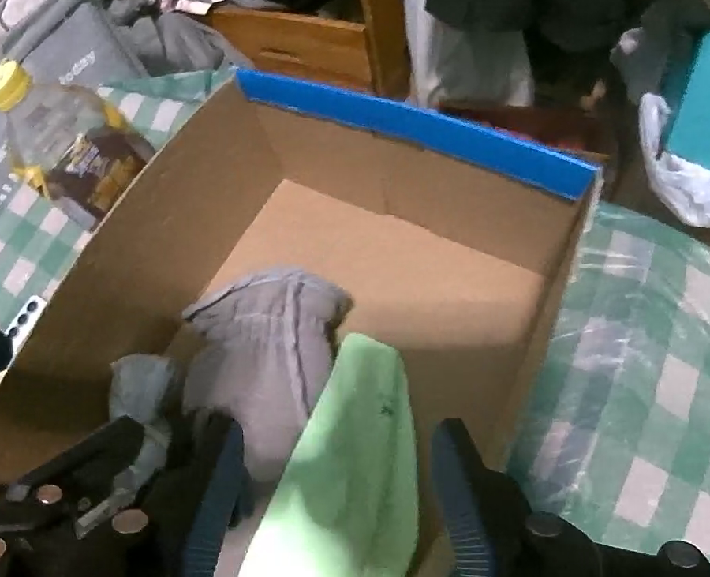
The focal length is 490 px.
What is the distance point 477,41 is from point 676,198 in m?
0.389

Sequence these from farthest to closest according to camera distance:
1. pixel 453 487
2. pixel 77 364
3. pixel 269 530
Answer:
pixel 77 364 > pixel 269 530 > pixel 453 487

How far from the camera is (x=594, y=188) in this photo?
20.0 cm

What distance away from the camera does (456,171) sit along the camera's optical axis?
264 mm

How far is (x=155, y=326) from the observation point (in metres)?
0.311

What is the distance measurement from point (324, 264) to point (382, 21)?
545 mm

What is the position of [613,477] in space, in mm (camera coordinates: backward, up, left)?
(-236, -106, -149)

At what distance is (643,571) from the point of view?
0.065 m

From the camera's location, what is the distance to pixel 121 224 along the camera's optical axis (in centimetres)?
25.5

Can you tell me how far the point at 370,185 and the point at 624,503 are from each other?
25.8 centimetres

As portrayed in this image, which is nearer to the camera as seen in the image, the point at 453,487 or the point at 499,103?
the point at 453,487

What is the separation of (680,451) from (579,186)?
0.175 metres

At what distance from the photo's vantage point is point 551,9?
0.430 m

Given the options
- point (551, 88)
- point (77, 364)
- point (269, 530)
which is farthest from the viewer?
point (551, 88)

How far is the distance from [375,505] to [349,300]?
13.6 cm

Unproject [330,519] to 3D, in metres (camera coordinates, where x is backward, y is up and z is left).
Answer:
(-0.229, -0.118, 0.012)

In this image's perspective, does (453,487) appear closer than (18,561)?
No

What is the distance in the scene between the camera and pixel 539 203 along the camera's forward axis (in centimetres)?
24.6

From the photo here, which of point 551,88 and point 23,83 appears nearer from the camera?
point 23,83

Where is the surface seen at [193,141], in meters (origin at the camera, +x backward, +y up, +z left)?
(-0.281, 0.092, 0.099)

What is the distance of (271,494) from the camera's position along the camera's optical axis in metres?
0.232

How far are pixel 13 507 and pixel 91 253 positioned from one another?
0.182 m

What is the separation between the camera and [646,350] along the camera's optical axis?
0.263 meters
